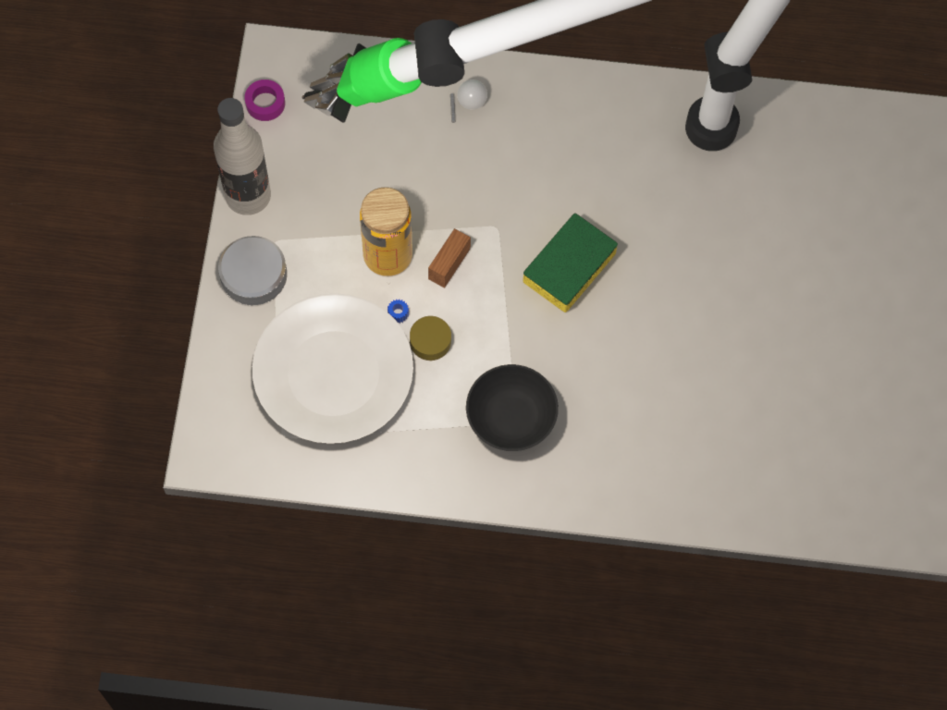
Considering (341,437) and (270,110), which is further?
(270,110)

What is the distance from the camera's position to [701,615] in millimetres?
3381

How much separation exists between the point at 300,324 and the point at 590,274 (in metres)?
0.372

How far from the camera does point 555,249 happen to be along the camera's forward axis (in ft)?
8.454

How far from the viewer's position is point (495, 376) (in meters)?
2.521

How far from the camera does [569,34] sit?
378.6 cm

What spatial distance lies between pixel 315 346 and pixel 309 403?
3.04 inches

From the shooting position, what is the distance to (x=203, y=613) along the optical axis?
3.371m

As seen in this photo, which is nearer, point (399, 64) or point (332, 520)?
point (399, 64)

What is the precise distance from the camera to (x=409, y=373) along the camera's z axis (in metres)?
2.519

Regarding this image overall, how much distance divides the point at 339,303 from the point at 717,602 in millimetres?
1120

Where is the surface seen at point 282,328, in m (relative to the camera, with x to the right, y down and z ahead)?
(-0.240, -0.033, 2.546)

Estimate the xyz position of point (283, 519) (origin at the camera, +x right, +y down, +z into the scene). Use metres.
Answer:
(-0.322, 0.278, 3.433)

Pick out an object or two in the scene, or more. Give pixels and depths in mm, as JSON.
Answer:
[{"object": "sponge", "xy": [570, 263], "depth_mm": 2570}, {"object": "can", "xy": [252, 270], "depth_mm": 2556}]

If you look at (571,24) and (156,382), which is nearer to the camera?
(571,24)

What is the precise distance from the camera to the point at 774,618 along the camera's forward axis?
133.10 inches

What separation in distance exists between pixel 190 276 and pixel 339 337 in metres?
1.097

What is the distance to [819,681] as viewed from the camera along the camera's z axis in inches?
131.57
